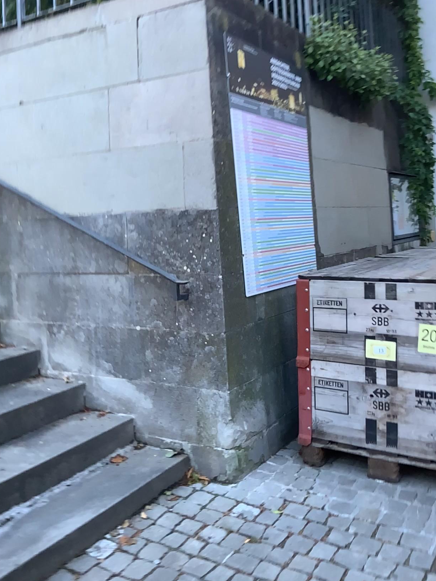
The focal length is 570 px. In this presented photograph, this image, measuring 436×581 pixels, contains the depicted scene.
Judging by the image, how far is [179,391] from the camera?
2787 mm

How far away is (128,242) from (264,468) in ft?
4.28

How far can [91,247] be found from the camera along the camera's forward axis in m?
2.98

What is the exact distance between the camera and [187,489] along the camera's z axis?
261 cm

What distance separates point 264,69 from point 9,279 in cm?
187

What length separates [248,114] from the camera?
9.45 ft

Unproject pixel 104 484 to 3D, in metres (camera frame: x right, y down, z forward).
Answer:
(-0.49, 0.84, 2.48)

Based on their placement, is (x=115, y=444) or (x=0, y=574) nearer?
(x=0, y=574)

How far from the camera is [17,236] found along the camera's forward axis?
3.26 meters

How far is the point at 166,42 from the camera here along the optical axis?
2.67 meters

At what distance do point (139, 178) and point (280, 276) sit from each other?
2.95 ft

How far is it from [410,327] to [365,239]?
1.98 meters

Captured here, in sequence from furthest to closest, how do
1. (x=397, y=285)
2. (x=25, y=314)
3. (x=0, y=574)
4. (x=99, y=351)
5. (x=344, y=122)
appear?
1. (x=344, y=122)
2. (x=25, y=314)
3. (x=99, y=351)
4. (x=397, y=285)
5. (x=0, y=574)

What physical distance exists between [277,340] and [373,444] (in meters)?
0.67

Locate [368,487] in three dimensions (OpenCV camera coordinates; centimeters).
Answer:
(68, 89, 260)

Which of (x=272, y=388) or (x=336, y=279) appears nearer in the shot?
(x=336, y=279)

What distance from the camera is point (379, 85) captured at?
405 centimetres

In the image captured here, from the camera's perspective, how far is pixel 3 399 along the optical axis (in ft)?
9.24

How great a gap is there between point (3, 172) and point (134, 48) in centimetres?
109

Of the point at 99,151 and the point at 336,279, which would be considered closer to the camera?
the point at 336,279

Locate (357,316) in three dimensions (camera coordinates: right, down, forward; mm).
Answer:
(643, 121, 2628)

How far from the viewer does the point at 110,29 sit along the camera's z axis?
9.29 feet

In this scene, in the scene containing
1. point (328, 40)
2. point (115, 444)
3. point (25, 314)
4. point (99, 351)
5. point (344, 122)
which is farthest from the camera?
point (344, 122)
